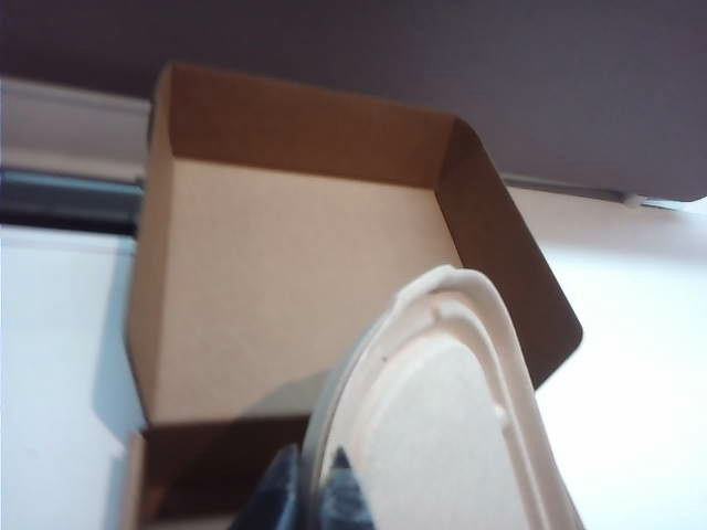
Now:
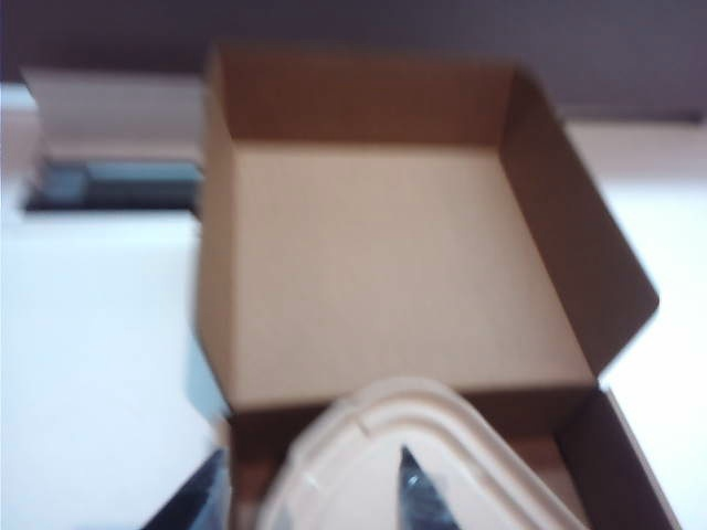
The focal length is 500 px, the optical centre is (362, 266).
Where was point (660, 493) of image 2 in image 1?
out of view
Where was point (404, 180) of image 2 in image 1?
[345, 207]
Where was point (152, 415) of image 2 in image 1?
[53, 439]
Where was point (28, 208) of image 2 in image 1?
out of view
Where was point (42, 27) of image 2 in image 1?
out of view
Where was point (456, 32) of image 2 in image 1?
[401, 70]
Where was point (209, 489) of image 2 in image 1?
on the gripper
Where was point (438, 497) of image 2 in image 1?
on the gripper
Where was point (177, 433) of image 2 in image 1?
[80, 460]
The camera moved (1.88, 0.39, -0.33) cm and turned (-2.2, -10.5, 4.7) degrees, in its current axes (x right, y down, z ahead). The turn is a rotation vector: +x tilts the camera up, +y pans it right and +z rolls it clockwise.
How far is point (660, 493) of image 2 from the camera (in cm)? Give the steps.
In image 1: out of view, so can't triangulate
Depth by eye ~ 24.4 cm
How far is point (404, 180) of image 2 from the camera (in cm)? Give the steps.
In image 1: (345, 207)
Lens distortion: small
Corrected for the turn = (345, 207) rotated by (2.2, 10.5, -4.7) degrees = (432, 185)
Disparity in x = 432 - 404 = 28 px
Pixels from centre = 432 - 362 = 70 px
Depth = (focal length * move right - pixels from centre * move ahead) / disparity = (500 * 1.88 - 70 * (-0.33)) / 28 = (940 - (-23.1)) / 28 = 963.1 / 28 = 34.4 cm
